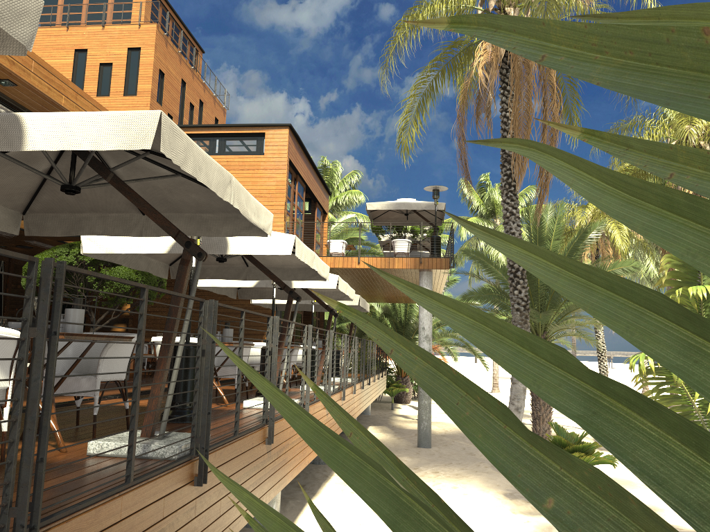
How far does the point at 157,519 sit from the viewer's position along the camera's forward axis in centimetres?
326

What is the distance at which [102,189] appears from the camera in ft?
17.3

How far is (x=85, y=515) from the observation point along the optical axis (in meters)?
2.57

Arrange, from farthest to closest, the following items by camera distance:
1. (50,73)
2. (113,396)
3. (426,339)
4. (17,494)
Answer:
(426,339) → (113,396) → (50,73) → (17,494)

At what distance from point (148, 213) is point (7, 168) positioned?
4.61 ft

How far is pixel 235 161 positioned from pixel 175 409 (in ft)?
42.4

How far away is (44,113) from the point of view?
3.21 meters

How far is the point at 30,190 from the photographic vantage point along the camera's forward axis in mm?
5309

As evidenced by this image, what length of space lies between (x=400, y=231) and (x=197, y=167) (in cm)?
1981

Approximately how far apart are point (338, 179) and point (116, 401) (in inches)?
1433

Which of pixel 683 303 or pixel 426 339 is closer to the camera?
pixel 683 303

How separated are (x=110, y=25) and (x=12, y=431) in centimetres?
2986

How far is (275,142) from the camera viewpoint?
1769 cm

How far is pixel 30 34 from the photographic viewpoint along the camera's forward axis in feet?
6.81

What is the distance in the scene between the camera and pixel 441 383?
0.20m

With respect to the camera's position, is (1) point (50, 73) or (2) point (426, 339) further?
(2) point (426, 339)

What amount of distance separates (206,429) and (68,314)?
1.26m

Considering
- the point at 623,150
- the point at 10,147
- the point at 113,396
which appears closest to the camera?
the point at 623,150

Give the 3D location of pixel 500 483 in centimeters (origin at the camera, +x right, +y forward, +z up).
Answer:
(281, 1184, -441)

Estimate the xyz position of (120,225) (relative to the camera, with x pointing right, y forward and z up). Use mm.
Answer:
(-2137, 5613, 263)

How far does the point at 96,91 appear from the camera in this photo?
27.6 meters

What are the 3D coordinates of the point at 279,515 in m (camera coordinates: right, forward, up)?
(-0.03, 0.27, -0.11)

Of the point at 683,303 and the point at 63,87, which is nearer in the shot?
the point at 63,87
